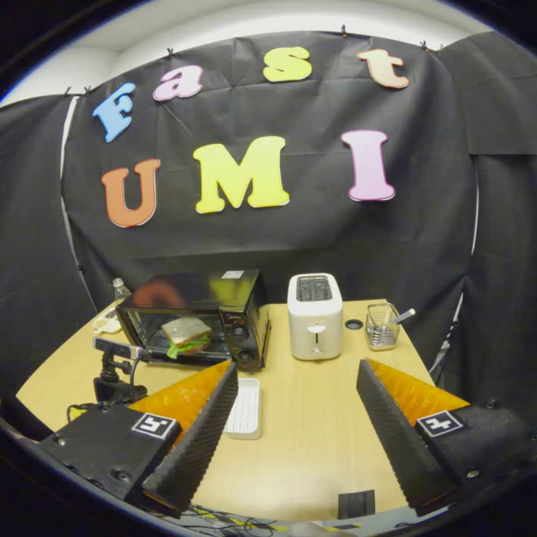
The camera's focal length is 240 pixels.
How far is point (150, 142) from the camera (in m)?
0.735
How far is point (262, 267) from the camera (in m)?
0.894
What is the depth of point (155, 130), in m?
0.719
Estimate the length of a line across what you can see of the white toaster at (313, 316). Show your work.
Real size ≈ 11.3 cm
Endpoints: (289, 316), (342, 316)
Size in pixels = 342 - 289 = 53 px
